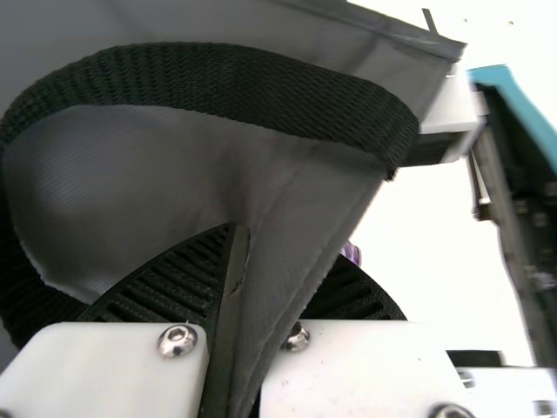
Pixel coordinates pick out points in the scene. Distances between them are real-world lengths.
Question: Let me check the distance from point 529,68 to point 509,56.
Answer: 0.056 m

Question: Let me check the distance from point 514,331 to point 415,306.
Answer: 0.187 m

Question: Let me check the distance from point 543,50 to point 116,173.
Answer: 0.827 m

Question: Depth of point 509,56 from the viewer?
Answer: 0.606 m

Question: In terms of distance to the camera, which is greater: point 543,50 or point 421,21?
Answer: point 543,50

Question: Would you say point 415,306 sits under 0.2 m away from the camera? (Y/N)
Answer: N

